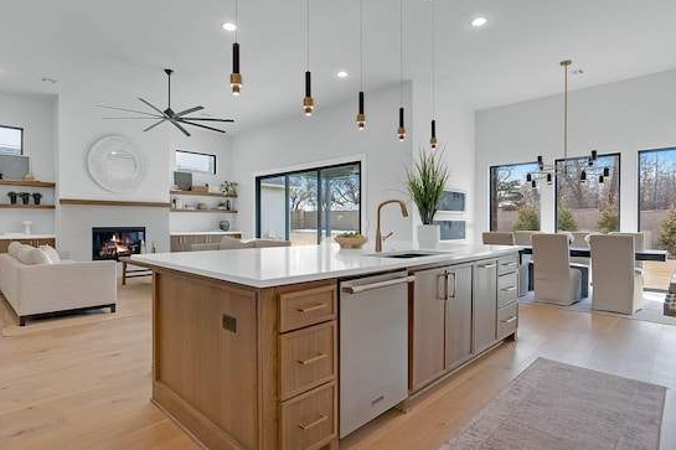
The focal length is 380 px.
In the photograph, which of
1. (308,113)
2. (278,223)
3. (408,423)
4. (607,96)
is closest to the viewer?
(408,423)

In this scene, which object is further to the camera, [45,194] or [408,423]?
[45,194]

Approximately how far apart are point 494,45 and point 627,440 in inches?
170

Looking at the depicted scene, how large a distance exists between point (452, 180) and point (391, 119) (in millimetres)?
1669

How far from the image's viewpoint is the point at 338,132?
6891 mm

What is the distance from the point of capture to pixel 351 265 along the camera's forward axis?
1861 mm

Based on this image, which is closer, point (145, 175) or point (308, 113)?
point (308, 113)

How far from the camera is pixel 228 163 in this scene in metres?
9.35

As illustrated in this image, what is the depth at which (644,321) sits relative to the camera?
4209mm

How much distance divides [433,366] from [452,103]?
5.55 meters

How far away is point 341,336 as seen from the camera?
1.74 meters

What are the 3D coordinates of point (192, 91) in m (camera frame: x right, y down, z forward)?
(-2.38, -2.18, 6.09)

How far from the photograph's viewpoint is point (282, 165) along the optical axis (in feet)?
26.2

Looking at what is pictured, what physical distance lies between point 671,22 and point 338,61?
12.1 feet

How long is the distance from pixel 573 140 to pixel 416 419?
20.2ft

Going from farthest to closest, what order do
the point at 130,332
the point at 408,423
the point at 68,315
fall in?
the point at 68,315
the point at 130,332
the point at 408,423

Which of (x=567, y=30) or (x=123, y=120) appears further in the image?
(x=123, y=120)

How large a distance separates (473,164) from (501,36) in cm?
330

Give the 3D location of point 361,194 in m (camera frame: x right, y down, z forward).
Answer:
(0.39, -0.53, 6.56)

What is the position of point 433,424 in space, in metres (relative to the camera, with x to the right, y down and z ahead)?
(0.50, 1.07, 2.05)

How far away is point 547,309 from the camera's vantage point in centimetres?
477

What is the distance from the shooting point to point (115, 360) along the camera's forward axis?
2827 mm

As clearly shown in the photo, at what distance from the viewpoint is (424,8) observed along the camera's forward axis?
3.87 metres
